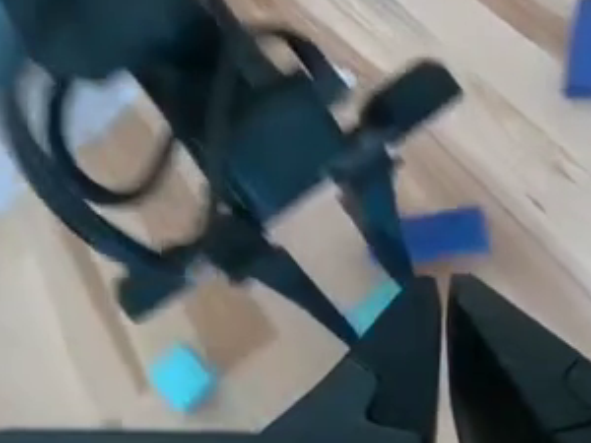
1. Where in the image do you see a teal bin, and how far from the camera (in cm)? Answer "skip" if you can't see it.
skip
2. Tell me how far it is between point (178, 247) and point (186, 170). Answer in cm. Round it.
That's roughly 22 centimeters.
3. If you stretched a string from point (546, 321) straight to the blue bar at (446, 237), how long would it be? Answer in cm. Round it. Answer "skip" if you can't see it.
8 centimeters or so.
